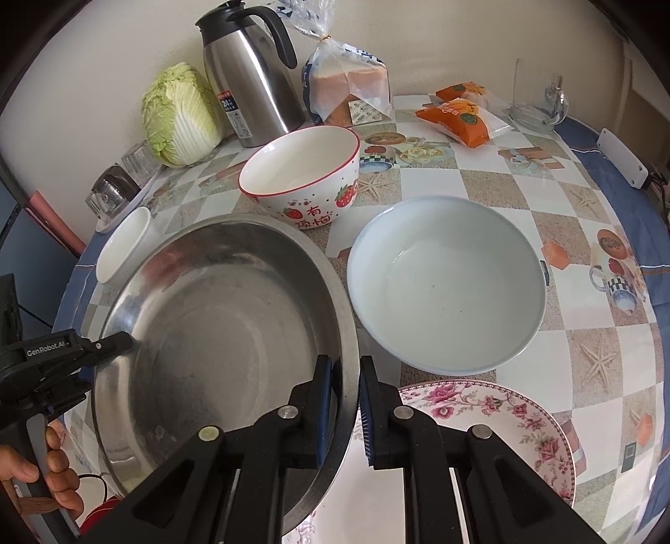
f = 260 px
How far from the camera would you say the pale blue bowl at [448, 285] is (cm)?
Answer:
16.7 centimeters
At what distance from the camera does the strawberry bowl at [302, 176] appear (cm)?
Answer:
26.8 centimeters
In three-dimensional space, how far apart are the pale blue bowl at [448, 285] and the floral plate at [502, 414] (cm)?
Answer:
9.4 centimeters
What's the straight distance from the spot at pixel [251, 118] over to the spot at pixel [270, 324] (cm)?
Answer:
35.1 centimeters
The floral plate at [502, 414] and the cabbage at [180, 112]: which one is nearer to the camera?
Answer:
The floral plate
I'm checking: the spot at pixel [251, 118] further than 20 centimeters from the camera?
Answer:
Yes
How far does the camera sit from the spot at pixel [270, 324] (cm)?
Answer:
16.7 centimeters
